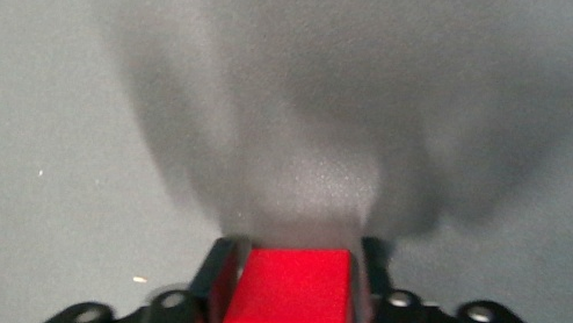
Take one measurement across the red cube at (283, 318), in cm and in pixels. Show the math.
True size: about 3.4 cm
Edge pixels: (225, 318), (350, 318)
Apparent size = 350 - 225 = 125 px
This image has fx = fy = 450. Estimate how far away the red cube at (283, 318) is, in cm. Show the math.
Depth = focal length * true size / apparent size = 450 * 3.4 / 125 = 12.2 cm
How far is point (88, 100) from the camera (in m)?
0.144
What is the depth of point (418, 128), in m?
0.138
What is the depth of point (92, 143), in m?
0.148
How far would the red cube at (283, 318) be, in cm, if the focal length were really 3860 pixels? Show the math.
Depth = focal length * true size / apparent size = 3860 * 3.4 / 125 = 105.0 cm
